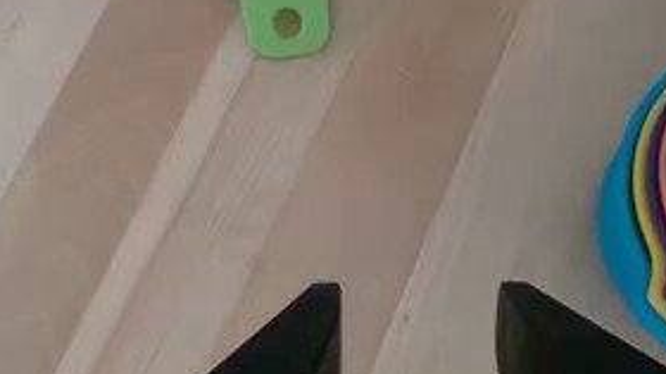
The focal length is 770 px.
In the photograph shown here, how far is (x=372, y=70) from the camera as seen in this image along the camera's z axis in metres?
0.266

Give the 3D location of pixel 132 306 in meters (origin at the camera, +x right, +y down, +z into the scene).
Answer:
(-0.066, 0.039, 0.253)

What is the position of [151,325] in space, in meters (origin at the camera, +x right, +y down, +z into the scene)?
(-0.059, 0.045, 0.251)

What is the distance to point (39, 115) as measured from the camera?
27.6 centimetres

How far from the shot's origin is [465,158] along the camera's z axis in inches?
9.99

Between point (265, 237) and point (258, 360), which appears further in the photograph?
point (265, 237)

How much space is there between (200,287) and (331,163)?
5.9cm

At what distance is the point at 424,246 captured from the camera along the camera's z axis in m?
0.248

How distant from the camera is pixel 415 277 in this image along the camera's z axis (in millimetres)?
245

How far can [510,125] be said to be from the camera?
0.255 m

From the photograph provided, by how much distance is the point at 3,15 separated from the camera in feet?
0.946

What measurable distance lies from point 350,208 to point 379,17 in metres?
0.069

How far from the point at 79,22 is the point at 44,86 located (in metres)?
0.027

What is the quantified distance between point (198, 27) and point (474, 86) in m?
0.101

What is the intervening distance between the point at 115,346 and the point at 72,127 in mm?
79

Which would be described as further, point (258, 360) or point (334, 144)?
point (334, 144)

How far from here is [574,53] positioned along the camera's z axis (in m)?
0.259

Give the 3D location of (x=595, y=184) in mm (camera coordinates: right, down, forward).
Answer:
(85, -1, 247)

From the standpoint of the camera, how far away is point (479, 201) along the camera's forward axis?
25.0cm

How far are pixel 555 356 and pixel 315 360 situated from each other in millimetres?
26

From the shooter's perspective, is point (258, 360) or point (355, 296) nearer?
point (258, 360)
